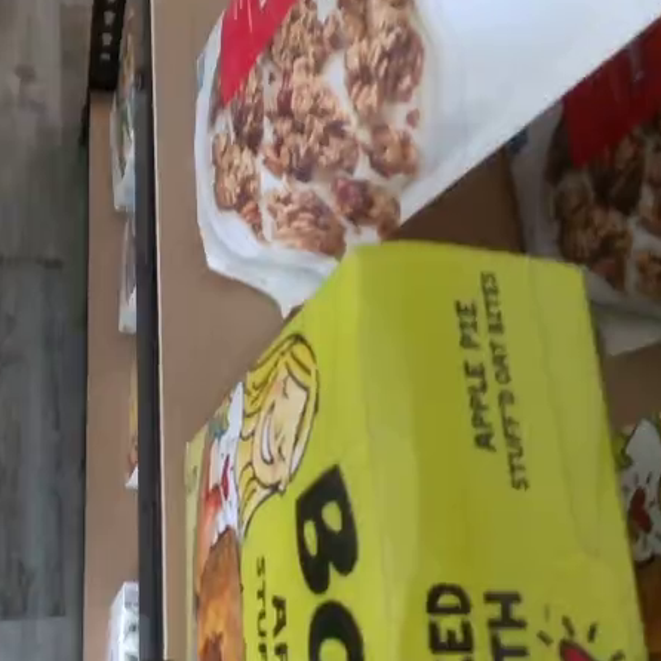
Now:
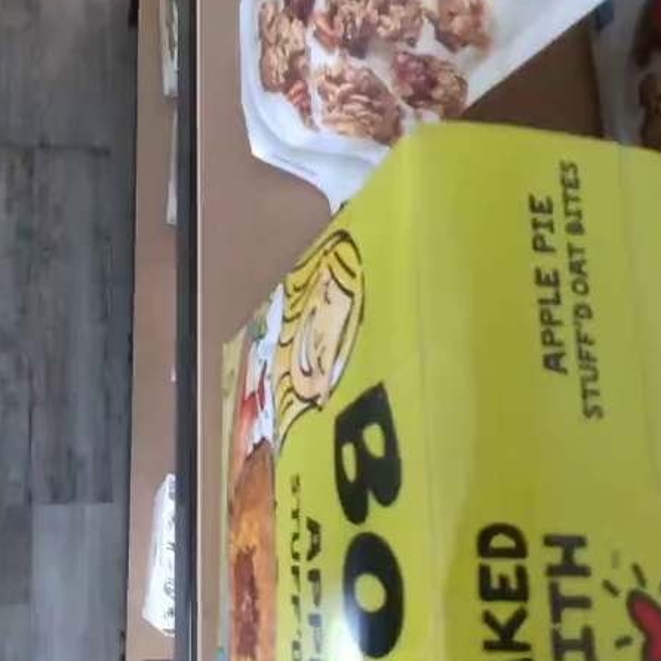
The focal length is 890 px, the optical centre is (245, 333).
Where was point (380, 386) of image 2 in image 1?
[335, 467]
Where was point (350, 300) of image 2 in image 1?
[306, 393]
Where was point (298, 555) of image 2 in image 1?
[265, 632]
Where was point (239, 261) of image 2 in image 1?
[199, 364]
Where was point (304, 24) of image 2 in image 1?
[254, 153]
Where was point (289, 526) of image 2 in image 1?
[255, 607]
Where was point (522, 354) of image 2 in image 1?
[456, 435]
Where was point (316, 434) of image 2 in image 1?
[278, 517]
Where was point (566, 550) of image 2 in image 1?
[504, 605]
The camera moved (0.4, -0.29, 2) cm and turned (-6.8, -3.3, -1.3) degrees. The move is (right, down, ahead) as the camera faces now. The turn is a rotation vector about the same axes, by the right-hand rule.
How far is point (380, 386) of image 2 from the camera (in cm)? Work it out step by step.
Match in image 1: (335, 467)
Lens distortion: small
Corrected for the turn = (335, 467) rotated by (6.8, 3.3, 1.3) degrees = (384, 364)
Disparity in y = 364 − 386 = -22 px
Pixels from centre = 364 − 333 = 31 px
Depth = (focal length × move down − pixels from centre × move ahead) / disparity = (890 × (-0.29) − 31 × 2) / (-22) = (-258.1 − 62) / (-22) = -320.1 / (-22) = 14.6 cm
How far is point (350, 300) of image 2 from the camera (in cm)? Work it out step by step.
Match in image 1: (306, 393)
Lens distortion: small
Corrected for the turn = (306, 393) rotated by (6.8, 3.3, 1.3) degrees = (358, 289)
Disparity in y = 289 − 300 = -11 px
Pixels from centre = 289 − 333 = -44 px
Depth = (focal length × move down − pixels from centre × move ahead) / disparity = (890 × (-0.29) − (-44) × 2) / (-11) = (-258.1 − (-88)) / (-11) = -170.1 / (-11) = 15.5 cm
